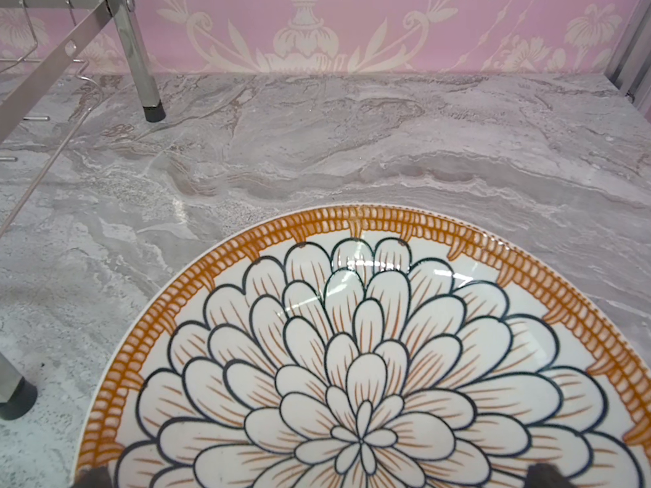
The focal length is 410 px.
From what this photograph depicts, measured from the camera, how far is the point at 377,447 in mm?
176

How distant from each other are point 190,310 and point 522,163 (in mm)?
254

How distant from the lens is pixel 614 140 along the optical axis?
0.33m

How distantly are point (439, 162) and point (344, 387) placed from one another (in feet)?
0.60

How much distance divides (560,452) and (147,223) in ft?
0.80

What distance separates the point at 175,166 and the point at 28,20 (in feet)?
0.81

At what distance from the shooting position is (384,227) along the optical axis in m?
0.22

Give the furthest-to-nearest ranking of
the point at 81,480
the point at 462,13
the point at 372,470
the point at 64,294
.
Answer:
the point at 462,13, the point at 64,294, the point at 372,470, the point at 81,480

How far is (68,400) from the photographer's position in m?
0.18

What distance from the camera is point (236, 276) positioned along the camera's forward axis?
0.656 ft

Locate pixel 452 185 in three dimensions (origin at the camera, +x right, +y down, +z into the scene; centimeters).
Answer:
(8.8, -3.8, 29.3)

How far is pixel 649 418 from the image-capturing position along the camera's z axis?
0.504ft

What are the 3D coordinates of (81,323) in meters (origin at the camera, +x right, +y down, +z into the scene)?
(-0.128, 0.039, 0.212)

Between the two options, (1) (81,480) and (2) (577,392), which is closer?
(1) (81,480)

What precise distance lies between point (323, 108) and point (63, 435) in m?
0.28

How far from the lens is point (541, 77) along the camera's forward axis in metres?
0.40

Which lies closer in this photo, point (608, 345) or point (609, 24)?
point (608, 345)

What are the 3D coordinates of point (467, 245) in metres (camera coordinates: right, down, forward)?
(0.070, 0.001, 0.209)

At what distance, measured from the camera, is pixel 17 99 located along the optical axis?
0.20 m

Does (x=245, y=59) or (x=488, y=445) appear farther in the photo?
(x=245, y=59)

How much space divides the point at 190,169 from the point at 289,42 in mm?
187

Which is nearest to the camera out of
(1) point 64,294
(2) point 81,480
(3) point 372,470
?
(2) point 81,480

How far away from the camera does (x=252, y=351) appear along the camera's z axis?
7.59 inches
